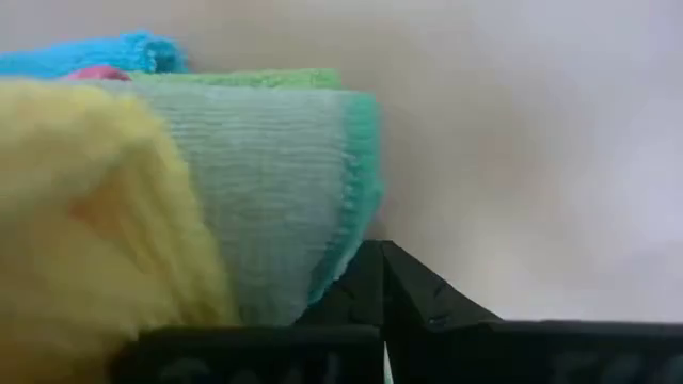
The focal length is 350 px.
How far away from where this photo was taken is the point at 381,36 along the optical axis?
0.087 meters

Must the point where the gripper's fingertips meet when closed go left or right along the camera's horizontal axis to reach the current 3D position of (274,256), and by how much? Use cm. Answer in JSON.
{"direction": "left", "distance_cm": 2.5}

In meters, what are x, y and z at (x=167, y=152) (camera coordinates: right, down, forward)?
(-0.035, -0.008, 0.069)

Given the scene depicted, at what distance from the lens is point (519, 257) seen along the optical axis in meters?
0.113

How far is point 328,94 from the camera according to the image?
0.085 m

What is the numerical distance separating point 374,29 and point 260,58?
0.029 metres

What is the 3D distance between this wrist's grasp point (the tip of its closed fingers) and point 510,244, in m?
0.043

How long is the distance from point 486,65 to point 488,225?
4.8cm

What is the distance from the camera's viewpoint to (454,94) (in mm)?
93

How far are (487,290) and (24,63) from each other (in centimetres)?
14.7

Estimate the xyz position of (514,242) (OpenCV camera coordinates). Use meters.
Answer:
(0.055, 0.016, 0.111)

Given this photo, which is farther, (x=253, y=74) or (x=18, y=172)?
(x=253, y=74)

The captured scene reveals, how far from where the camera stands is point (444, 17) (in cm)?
8.6

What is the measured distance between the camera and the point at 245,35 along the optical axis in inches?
3.36

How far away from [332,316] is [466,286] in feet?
0.232

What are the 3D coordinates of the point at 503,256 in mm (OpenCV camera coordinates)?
(52, 21, 112)

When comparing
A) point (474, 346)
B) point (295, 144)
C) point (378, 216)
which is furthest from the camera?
point (378, 216)

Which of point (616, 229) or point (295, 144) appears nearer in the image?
point (295, 144)

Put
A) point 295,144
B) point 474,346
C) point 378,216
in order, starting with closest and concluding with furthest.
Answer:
point 474,346 < point 295,144 < point 378,216

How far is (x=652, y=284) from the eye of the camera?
120 mm

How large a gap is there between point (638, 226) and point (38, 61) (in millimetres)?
178

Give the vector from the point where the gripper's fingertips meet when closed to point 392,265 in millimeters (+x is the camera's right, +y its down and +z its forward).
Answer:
(2, -1, -24)

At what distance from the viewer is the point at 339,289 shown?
72 mm

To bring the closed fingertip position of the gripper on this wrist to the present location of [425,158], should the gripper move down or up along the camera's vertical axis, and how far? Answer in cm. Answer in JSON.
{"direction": "up", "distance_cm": 2.9}

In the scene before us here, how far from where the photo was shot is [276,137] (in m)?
0.078

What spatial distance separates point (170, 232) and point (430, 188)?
0.229 feet

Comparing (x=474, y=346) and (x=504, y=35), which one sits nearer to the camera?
(x=474, y=346)
